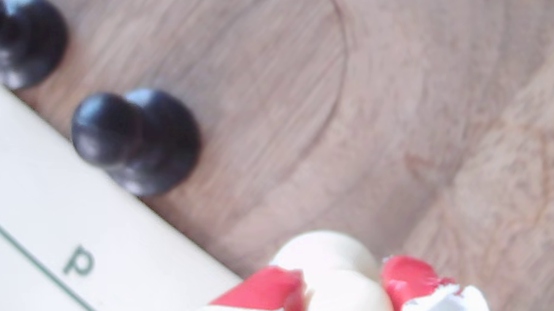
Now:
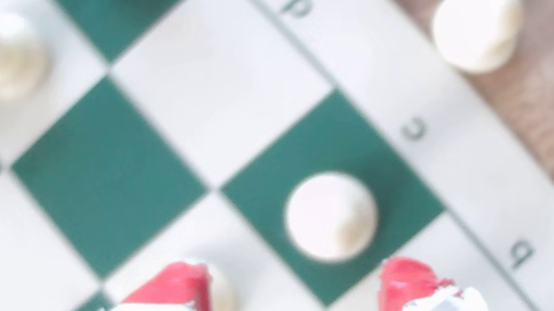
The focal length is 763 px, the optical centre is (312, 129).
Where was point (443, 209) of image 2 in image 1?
out of view
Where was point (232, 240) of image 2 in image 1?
out of view
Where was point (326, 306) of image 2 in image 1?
out of view
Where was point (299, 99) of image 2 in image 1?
out of view
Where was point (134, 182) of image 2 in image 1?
out of view
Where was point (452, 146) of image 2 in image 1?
out of view
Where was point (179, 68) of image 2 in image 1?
out of view
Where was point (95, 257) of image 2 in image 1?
out of view
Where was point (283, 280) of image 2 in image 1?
out of view
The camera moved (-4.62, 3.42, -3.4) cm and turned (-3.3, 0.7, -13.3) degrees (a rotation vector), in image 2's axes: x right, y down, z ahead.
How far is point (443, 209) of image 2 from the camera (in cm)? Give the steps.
In image 1: out of view, so can't triangulate
Depth ≈ 16.8 cm
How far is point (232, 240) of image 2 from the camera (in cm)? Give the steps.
In image 1: out of view, so can't triangulate
Depth ≈ 17.0 cm
